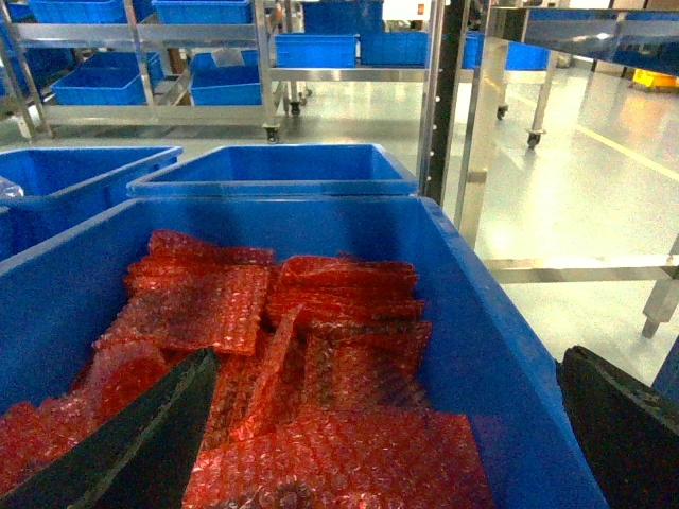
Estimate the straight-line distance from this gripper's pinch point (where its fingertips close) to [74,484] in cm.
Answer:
6.4

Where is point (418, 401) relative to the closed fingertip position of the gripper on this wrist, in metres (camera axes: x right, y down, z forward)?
(0.053, 0.098, 0.265)

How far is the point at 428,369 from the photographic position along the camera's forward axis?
1.277 ft

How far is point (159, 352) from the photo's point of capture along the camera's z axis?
0.315 metres

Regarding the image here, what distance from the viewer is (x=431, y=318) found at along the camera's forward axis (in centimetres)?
38.7

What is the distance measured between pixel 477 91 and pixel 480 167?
0.127 metres

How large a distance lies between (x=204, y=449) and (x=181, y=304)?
0.528ft

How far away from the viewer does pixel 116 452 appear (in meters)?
0.065

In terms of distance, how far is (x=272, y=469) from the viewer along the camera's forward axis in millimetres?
221

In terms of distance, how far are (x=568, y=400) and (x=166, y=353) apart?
1.010ft

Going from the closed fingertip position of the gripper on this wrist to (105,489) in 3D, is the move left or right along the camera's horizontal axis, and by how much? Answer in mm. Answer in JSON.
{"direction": "left", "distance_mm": 43}

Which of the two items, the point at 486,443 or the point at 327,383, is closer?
the point at 486,443

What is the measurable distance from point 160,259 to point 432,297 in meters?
0.280

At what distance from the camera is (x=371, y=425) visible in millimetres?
241

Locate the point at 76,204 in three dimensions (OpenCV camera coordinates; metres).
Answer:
(-0.349, -0.074, 0.545)

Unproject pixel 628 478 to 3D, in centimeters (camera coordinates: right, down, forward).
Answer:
(5.3, 4.1, 7.9)

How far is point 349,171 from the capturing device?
938mm

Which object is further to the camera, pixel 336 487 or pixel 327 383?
pixel 327 383

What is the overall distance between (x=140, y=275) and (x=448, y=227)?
30.8 centimetres

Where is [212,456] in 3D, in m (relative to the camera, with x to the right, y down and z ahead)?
(-0.076, 0.111, 0.239)

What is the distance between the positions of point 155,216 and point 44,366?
0.213m

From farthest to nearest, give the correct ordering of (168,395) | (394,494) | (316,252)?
(316,252) > (394,494) > (168,395)

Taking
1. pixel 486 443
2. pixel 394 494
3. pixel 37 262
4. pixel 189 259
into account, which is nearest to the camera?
pixel 394 494

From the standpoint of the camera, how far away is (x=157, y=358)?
301 millimetres

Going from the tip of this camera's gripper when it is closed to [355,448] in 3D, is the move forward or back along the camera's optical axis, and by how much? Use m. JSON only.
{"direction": "forward", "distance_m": 0.125}

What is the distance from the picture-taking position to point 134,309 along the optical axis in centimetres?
38.9

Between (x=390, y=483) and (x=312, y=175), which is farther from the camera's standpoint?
(x=312, y=175)
